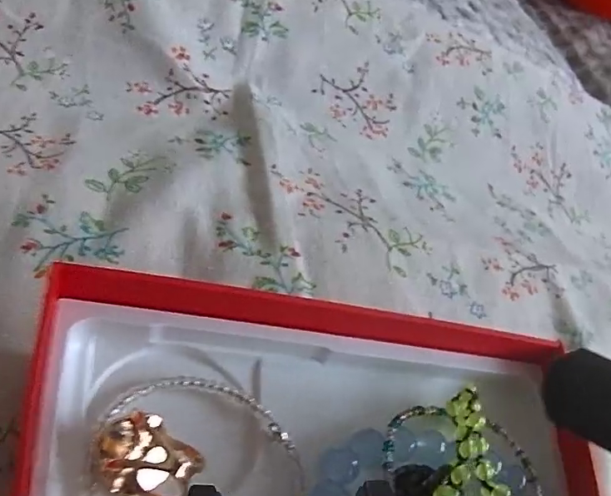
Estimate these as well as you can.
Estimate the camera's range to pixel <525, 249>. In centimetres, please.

35.0

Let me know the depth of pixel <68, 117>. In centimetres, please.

29.3

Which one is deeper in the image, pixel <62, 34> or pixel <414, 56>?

pixel <414, 56>

